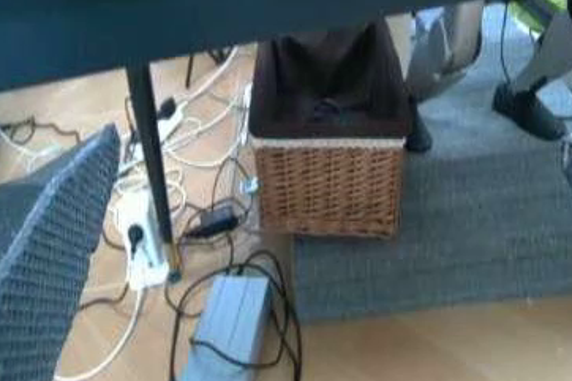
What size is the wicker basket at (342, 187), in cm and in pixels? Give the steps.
Real size ≈ 28.8 cm
Edge pixels: (260, 187), (400, 188)
Size in pixels = √((400 − 260)² + (188 − 187)²) = 140 px
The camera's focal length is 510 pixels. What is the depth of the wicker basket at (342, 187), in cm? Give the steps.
Depth = focal length × real size / size in pixels = 510 × 28.8 / 140 = 104.9 cm
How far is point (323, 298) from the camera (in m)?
1.093
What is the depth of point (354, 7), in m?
0.226
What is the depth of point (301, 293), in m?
1.091
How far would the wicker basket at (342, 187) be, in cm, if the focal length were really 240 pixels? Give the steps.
Depth = focal length × real size / size in pixels = 240 × 28.8 / 140 = 49.4 cm
